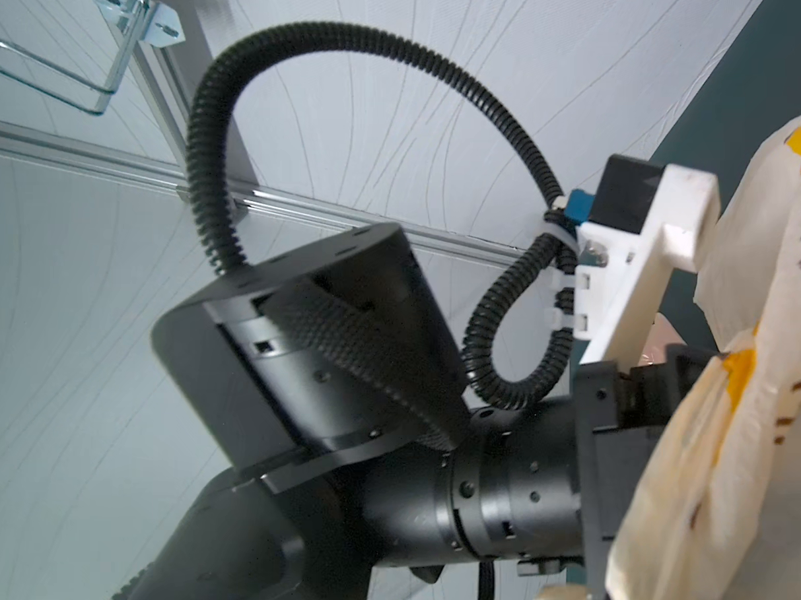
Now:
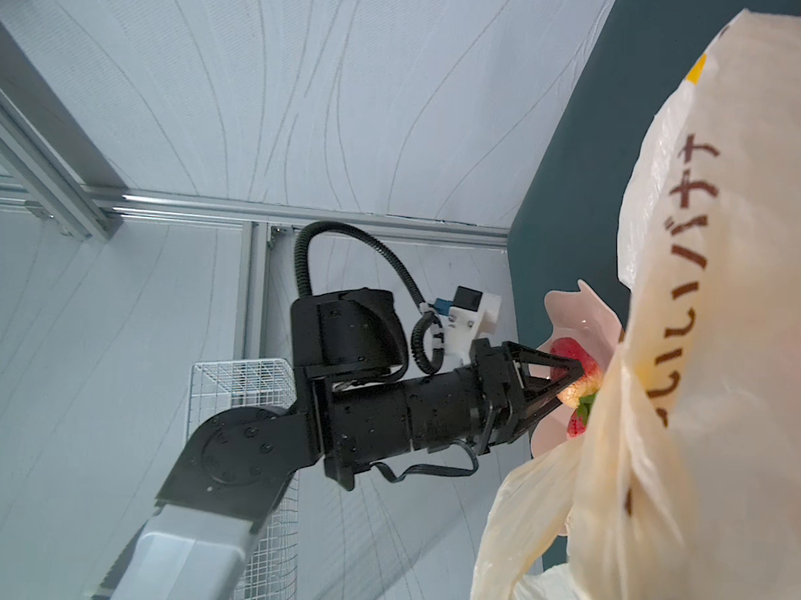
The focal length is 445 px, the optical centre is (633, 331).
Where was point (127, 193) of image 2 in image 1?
[257, 189]
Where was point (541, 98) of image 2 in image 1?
[628, 149]
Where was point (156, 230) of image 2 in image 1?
[272, 224]
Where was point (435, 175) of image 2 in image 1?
[518, 206]
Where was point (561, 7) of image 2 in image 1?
[663, 73]
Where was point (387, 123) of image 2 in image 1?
[488, 155]
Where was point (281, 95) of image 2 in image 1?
[406, 121]
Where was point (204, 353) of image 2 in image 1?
hidden
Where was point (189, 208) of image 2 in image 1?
[303, 208]
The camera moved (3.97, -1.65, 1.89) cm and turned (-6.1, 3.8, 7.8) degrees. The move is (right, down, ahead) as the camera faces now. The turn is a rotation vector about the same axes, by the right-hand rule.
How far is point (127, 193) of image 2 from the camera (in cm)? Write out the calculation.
In image 1: (257, 189)
Lens distortion: small, but non-square pixels can throw off triangulation
Estimated depth ≈ 61.9 cm
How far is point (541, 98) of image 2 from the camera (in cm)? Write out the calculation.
In image 1: (628, 149)
Lens distortion: small, but non-square pixels can throw off triangulation
Estimated depth ≈ 63.6 cm
